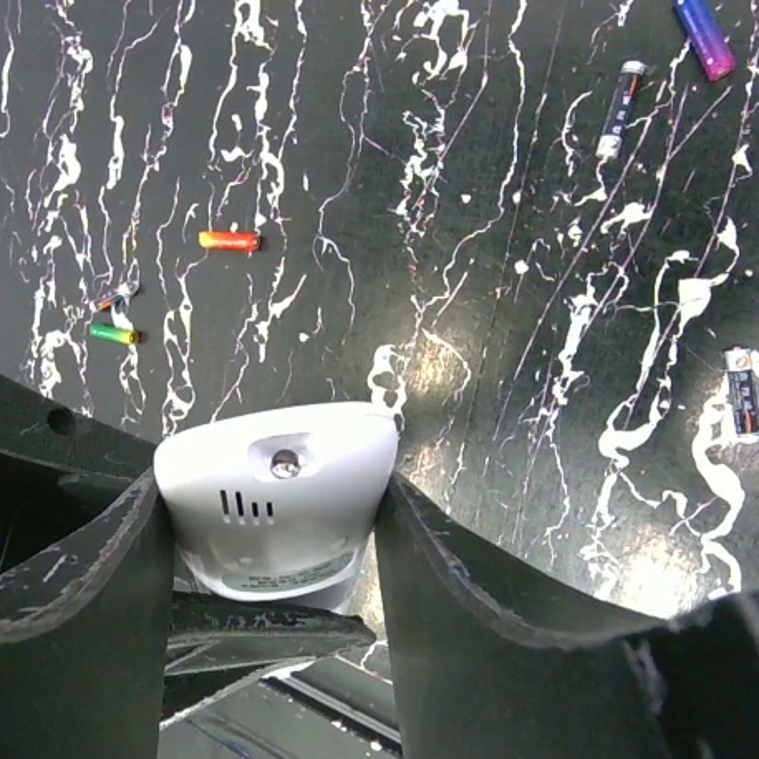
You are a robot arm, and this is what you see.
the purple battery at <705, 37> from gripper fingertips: 0.291 m.
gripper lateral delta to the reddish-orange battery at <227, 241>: Left: 0.034 m.
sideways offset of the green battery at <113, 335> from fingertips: Left: 0.126 m.
